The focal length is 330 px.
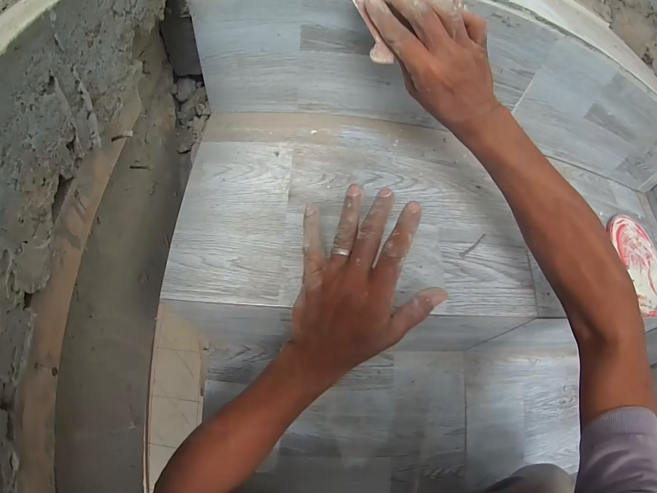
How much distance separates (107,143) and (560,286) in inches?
15.57

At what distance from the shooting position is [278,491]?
0.352 metres

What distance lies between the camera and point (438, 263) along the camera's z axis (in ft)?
1.080

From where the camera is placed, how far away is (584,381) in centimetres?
20.2

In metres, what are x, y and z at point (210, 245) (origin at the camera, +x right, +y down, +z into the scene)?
(-0.117, -0.002, 0.314)

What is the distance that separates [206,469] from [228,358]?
220 millimetres

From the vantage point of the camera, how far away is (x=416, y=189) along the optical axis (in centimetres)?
37.0

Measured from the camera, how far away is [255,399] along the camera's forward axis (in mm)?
266

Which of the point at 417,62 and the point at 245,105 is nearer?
the point at 417,62

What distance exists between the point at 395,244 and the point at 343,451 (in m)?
0.330

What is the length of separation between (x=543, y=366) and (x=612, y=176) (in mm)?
393

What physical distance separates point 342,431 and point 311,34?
1.659 ft

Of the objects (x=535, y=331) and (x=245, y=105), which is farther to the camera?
(x=535, y=331)

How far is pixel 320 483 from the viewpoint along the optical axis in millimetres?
370

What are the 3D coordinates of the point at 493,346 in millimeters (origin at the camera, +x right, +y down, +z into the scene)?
(285, 165, 497)

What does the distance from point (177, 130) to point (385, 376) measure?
0.465 meters

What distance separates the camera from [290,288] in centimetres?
30.2

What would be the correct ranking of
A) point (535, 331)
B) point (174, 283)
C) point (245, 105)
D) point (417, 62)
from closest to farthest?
1. point (417, 62)
2. point (174, 283)
3. point (245, 105)
4. point (535, 331)

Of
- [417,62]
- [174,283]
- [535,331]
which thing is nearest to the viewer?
[417,62]

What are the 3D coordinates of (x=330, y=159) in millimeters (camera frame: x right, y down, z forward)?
(2, -101, 376)

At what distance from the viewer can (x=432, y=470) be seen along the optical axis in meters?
0.396

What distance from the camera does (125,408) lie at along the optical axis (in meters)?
0.259

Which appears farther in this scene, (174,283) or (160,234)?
(160,234)
